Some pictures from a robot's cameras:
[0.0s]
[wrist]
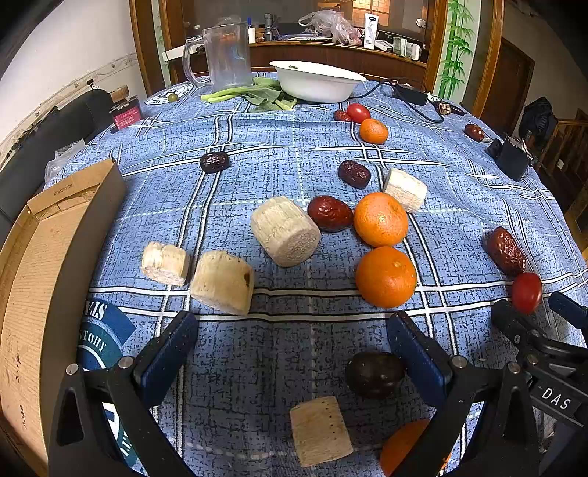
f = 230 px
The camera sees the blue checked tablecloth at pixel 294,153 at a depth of 20 centimetres.
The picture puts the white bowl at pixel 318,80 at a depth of 24 centimetres.
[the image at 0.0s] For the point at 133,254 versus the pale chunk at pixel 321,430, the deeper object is the point at 133,254.
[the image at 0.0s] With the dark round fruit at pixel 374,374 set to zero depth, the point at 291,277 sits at 5 centimetres.
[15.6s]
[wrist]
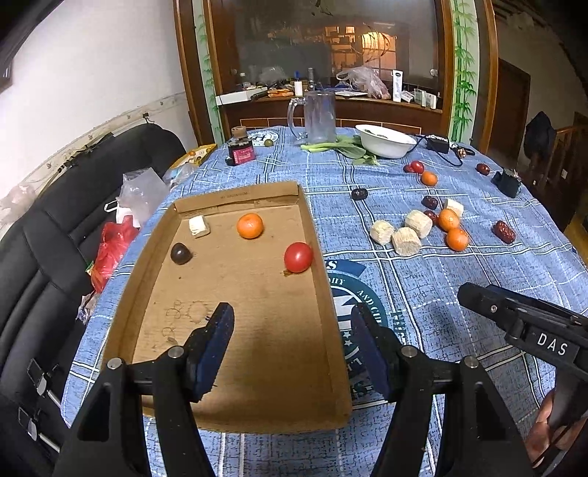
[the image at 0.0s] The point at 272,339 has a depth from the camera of 11 centimetres.
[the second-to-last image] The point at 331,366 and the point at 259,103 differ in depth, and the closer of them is the point at 331,366.
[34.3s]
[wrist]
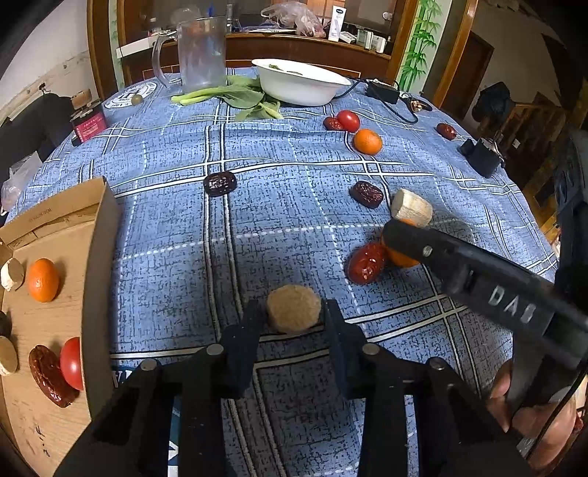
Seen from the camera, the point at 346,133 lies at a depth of 25 centimetres.
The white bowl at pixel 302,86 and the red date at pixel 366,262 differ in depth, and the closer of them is the red date.
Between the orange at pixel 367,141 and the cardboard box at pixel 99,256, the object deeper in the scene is the orange.
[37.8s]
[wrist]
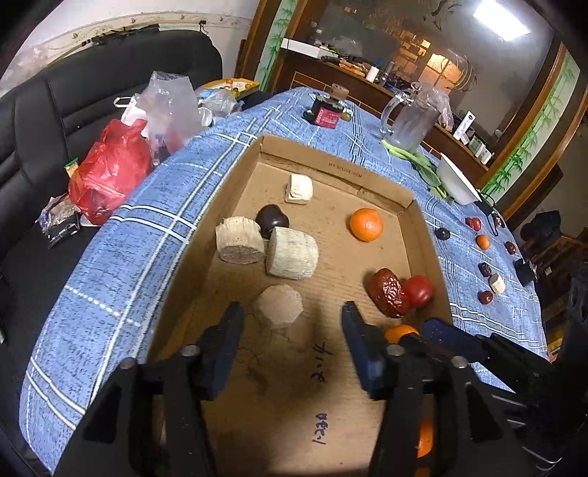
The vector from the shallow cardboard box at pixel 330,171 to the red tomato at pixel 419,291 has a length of 16 centimetres.
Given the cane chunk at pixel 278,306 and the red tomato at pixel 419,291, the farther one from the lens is the red tomato.
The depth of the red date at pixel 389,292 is 17 centimetres.
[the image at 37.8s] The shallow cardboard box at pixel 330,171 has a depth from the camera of 25 centimetres.
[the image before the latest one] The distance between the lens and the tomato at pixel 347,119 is 24 centimetres.
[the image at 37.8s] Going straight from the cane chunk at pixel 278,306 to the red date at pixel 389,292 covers 9 centimetres.
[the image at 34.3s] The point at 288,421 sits 9 centimetres from the camera.
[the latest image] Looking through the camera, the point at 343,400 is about 12 centimetres away.
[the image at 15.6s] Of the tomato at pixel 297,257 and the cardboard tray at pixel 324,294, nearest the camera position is the cardboard tray.
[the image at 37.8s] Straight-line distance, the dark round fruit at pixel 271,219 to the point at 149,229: 10 centimetres.
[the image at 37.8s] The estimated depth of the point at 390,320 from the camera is 17 centimetres.
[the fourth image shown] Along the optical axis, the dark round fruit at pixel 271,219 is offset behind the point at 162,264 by 4 centimetres.
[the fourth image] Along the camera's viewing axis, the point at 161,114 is 45 centimetres out.
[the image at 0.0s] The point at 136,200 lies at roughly 17 centimetres from the camera.
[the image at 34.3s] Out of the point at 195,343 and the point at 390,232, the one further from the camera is the point at 390,232.
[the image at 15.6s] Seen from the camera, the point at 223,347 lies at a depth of 9 centimetres.
